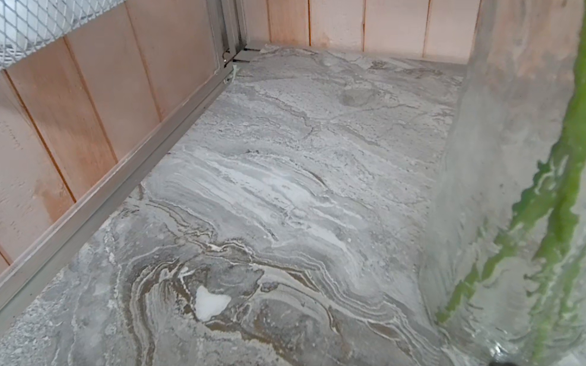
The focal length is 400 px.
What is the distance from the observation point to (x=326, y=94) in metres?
0.37

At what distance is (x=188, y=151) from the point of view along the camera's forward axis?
33.0cm

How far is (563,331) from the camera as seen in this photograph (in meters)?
0.16

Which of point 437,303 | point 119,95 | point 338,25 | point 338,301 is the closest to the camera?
point 437,303

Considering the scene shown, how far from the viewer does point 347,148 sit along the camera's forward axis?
0.32m

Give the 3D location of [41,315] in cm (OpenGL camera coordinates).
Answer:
(-14.3, -6.9, -23.2)

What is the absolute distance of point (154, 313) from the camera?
8.91 inches

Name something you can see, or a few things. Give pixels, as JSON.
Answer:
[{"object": "clear vase", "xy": [523, 98]}]

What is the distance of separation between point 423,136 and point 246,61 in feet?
0.71

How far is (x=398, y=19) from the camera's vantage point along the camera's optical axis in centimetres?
44.0

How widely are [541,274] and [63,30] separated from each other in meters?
0.22

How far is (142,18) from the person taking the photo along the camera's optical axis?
0.38 meters

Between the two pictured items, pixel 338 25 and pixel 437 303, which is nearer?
pixel 437 303

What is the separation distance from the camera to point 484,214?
14.7cm

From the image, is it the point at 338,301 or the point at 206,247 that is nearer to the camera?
the point at 338,301

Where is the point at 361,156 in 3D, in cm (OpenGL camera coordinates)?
(5.3, 1.9, -30.6)

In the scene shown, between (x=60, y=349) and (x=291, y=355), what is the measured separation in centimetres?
12.2

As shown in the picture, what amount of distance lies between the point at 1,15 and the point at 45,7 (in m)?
0.02
